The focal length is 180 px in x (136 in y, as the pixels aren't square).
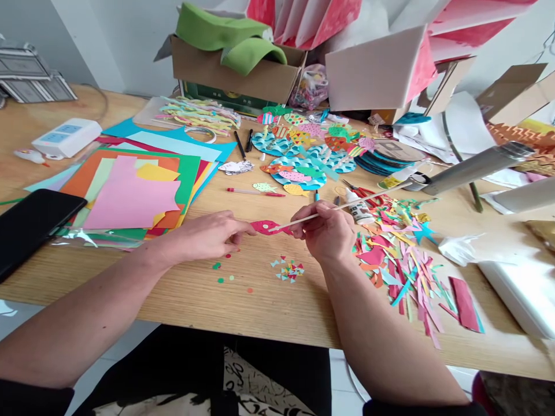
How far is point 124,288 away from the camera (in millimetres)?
160

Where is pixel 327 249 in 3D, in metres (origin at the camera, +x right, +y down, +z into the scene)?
(0.060, 0.070, 0.242)

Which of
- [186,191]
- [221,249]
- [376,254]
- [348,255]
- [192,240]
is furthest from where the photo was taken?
[376,254]

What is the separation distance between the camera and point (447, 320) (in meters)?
0.336

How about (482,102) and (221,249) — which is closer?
(221,249)

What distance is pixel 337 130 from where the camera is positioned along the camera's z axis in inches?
19.08

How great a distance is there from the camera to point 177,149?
0.376 metres

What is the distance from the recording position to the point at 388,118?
0.732m

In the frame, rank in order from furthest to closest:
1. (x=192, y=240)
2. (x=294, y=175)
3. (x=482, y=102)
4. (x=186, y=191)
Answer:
(x=482, y=102)
(x=294, y=175)
(x=186, y=191)
(x=192, y=240)

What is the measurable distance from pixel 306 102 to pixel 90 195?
69.8cm

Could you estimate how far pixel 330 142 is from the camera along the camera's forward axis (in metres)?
0.468

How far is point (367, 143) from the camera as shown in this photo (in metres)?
0.511

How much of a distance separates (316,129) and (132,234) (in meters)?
0.500

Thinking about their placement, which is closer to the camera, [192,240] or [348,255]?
[192,240]

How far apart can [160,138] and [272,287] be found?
0.475m

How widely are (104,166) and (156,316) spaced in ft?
1.150

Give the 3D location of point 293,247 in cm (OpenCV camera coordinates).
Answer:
(2.5, 9.2, 32.9)

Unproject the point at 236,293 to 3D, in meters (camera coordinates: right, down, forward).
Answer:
(-0.061, 0.163, 0.254)

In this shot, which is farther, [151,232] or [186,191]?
[186,191]

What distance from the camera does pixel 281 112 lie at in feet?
1.575

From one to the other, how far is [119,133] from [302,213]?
476mm

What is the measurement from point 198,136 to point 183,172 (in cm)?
18.0

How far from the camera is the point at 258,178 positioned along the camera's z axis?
41.0 centimetres
